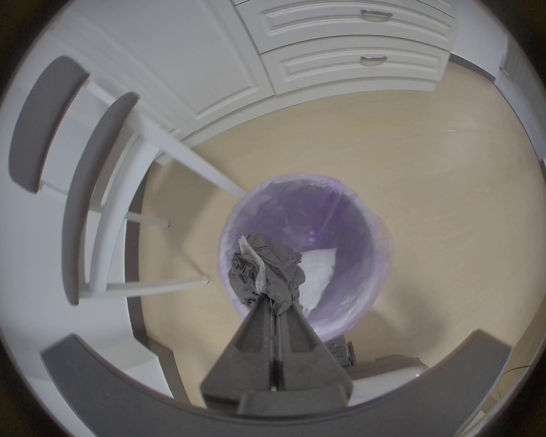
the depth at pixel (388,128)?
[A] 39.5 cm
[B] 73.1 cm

A

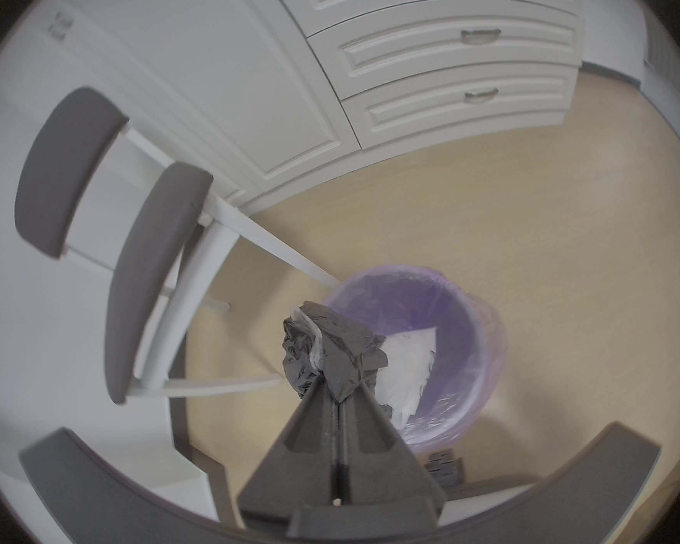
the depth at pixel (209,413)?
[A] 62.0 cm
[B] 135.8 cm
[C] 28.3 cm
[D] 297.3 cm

A

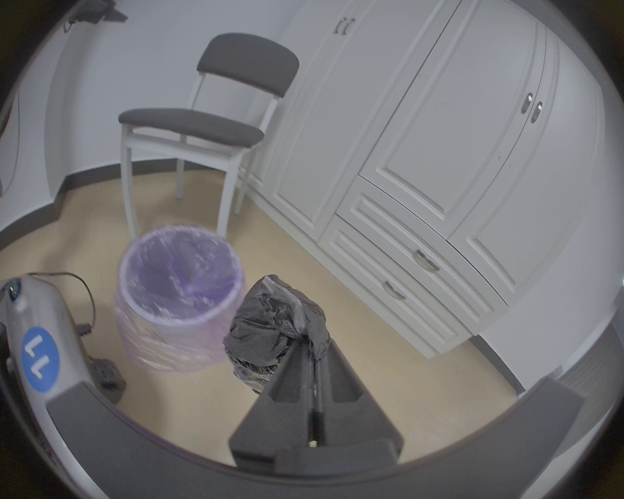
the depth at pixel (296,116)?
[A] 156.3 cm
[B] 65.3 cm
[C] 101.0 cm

B

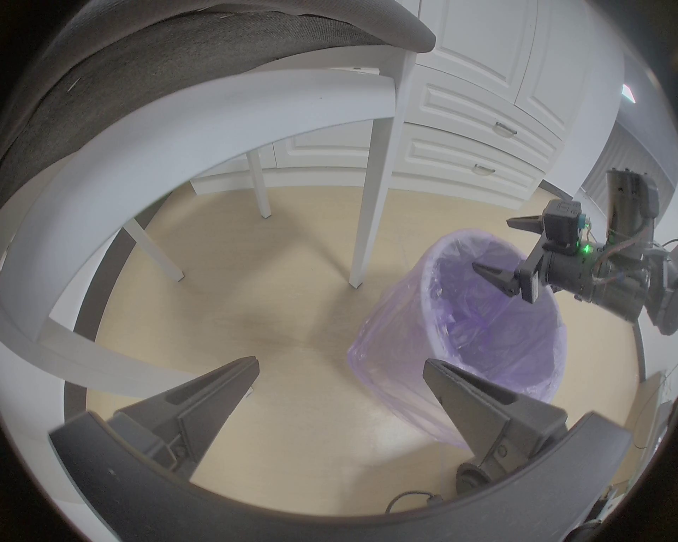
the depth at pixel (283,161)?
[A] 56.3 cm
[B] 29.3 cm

A

